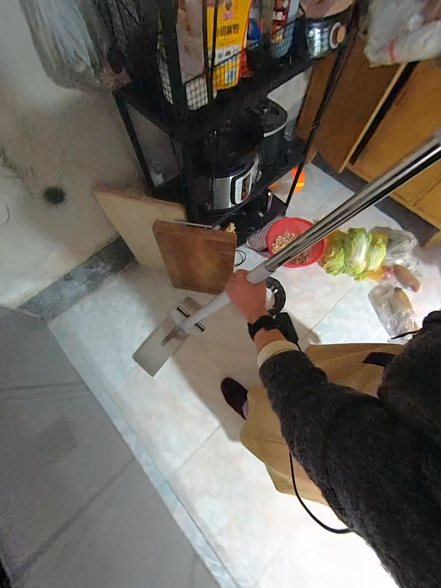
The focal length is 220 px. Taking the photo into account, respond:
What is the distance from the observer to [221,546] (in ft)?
2.845

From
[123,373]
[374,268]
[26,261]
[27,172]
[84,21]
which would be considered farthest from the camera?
[374,268]

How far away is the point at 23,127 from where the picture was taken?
610 mm

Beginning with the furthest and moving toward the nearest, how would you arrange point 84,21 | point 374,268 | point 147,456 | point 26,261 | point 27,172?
point 374,268 → point 147,456 → point 26,261 → point 27,172 → point 84,21

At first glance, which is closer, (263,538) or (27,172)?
(27,172)

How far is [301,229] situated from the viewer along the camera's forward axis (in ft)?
4.382

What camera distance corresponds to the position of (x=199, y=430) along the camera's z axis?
3.324 ft

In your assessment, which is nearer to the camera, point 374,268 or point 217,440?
point 217,440

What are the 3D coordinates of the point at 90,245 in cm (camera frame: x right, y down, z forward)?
(-59.3, -22.1, 98.5)

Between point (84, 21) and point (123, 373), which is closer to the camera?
point (84, 21)

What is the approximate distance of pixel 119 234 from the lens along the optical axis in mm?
1041

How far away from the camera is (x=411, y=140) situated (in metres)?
1.181

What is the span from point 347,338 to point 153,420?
1.081m

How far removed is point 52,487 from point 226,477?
67.6 cm

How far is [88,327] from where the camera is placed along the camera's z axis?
1.191 meters

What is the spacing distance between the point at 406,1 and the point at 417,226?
95.5cm

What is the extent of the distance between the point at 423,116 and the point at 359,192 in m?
1.396

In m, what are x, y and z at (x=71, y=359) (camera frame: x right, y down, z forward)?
(-0.781, 0.343, 1.131)

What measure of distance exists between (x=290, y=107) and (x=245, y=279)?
146.7 cm

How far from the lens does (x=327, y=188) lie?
1.438 meters

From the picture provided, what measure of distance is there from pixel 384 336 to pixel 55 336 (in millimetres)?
1792

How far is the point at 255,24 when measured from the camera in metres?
0.494

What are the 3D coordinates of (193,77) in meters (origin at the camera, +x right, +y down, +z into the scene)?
(-0.056, -0.449, 0.446)
